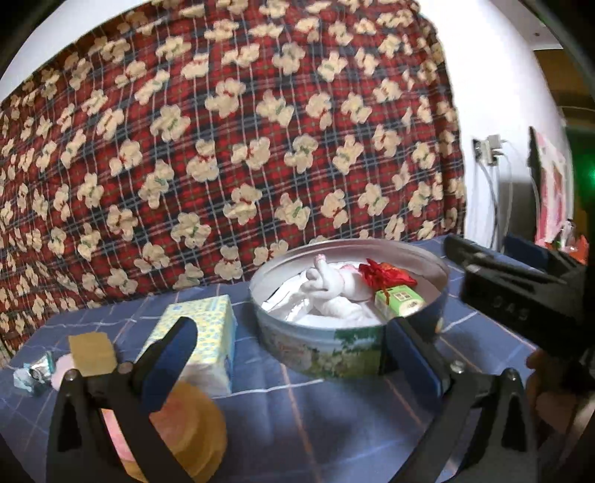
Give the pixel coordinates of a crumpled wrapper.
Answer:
(34, 373)

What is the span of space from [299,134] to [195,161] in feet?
0.658

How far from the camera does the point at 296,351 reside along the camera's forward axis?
20.3 centimetres

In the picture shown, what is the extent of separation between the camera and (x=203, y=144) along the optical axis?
1.139ft

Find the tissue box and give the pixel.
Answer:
(201,334)

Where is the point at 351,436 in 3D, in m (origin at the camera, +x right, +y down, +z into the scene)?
(0.048, 0.144, 0.132)

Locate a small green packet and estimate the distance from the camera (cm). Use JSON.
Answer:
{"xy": [400, 303], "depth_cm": 24.6}

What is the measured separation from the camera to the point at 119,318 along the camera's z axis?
337 mm

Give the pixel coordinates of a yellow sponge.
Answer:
[91, 351]

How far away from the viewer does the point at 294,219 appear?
0.453m

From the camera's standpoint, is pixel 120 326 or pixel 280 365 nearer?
pixel 280 365

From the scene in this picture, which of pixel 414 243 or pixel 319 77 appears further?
pixel 414 243

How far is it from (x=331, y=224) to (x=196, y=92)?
384 mm

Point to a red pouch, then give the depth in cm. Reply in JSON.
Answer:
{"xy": [387, 275], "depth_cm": 28.7}

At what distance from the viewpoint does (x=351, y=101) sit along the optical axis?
1.315 feet

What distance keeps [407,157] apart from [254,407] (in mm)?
564

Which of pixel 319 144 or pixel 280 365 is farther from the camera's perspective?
pixel 319 144

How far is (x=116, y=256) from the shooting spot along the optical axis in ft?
1.190

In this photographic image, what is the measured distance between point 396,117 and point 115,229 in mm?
650

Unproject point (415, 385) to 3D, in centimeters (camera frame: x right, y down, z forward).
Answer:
(5.0, 5.3, 7.1)

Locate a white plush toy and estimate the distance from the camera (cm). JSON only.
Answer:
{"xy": [331, 286], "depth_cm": 26.8}

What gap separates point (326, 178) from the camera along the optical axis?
44.4 centimetres

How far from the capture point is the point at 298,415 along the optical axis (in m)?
0.161
